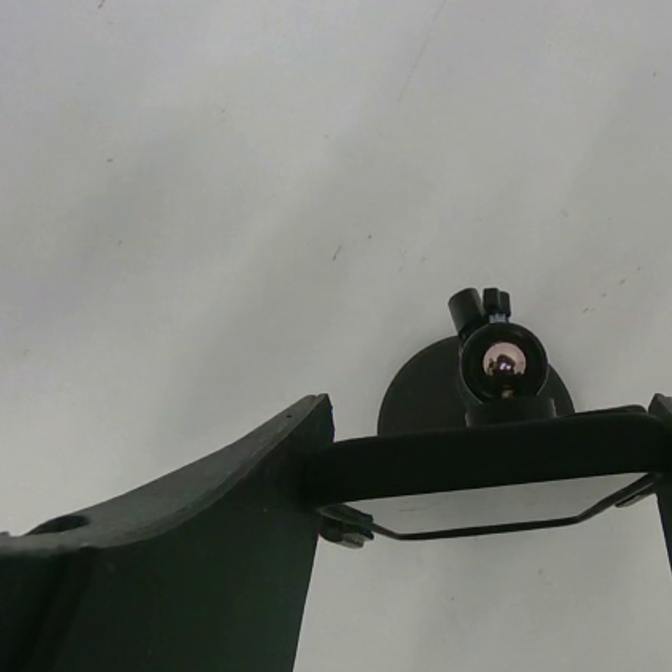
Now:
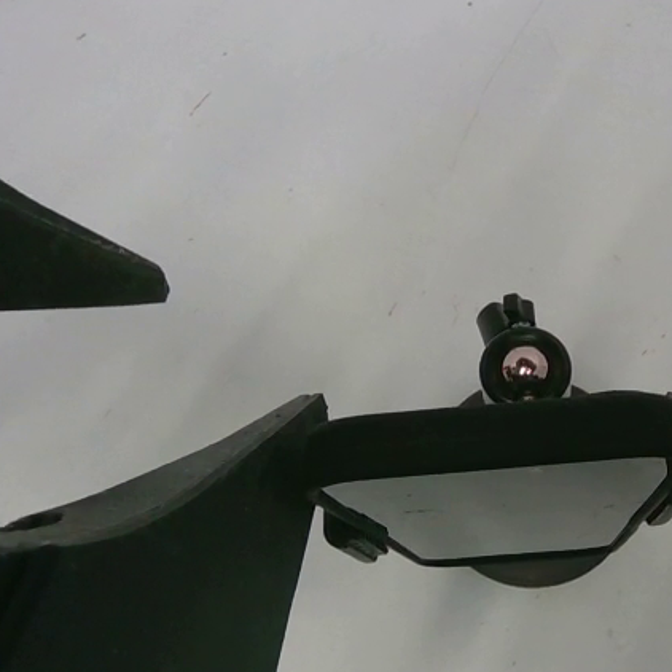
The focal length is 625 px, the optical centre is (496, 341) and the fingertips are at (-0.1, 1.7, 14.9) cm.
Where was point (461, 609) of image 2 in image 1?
[403, 550]
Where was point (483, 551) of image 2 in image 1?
[454, 526]
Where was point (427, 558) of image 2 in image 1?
[402, 533]
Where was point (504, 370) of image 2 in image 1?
[484, 364]
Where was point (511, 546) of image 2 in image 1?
[483, 522]
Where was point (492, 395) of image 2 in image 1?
[473, 387]
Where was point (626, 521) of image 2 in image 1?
[595, 502]
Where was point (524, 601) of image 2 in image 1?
[463, 544]
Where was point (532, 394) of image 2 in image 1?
[511, 388]
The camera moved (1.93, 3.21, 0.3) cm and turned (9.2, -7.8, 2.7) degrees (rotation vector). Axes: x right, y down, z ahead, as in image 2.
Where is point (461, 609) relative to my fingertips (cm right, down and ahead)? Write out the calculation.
In image 1: (403, 550)
Lens distortion: small
Corrected for the turn = (403, 550) rotated by (-9.2, 7.8, -2.7) degrees = (498, 669)
Parallax in y = 669 − 609 = 60 px
Pixels from centre = 669 − 341 = 328 px
Depth = (focal length × move down − pixels from centre × move ahead) ÷ parallax = (625 × 3.21 − 328 × 0.3) ÷ 60 = (2006.25 − 98.4) ÷ 60 = 1907.85 ÷ 60 = 31.8 cm
Right of the camera = (x − centre x) × depth ÷ focal length = (461 − 496) × 31.8 ÷ 625 = -1.8 cm
Down from the camera = (y − centre y) × depth ÷ focal length = (609 − 341) × 31.8 ÷ 625 = 13.6 cm
From the fingertips = (right, down, depth) − fingertips = (-1.8, 13.6, 31.8) − (-0.1, 1.7, 14.9) = (-1.7, 11.9, 16.9) cm
Between the fingers? no
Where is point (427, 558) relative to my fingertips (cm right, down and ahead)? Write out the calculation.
In image 1: (402, 533)
Lens distortion: small
Corrected for the turn = (402, 533) rotated by (-9.2, 7.8, -2.7) degrees = (497, 649)
Parallax in y = 649 − 558 = 91 px
Pixels from centre = 649 − 341 = 308 px
Depth = (focal length × move down − pixels from centre × move ahead) ÷ parallax = (625 × 3.21 − 308 × 0.3) ÷ 91 = (2006.25 − 92.4) ÷ 91 = 1913.85 ÷ 91 = 21.0 cm
Right of the camera = (x − centre x) × depth ÷ focal length = (427 − 496) × 21.0 ÷ 625 = -2.3 cm
Down from the camera = (y − centre y) × depth ÷ focal length = (558 − 341) × 21.0 ÷ 625 = 7.3 cm
From the fingertips = (right, down, depth) − fingertips = (-2.3, 7.3, 21.0) − (-0.1, 1.7, 14.9) = (-2.2, 5.6, 6.1) cm
Between the fingers? no
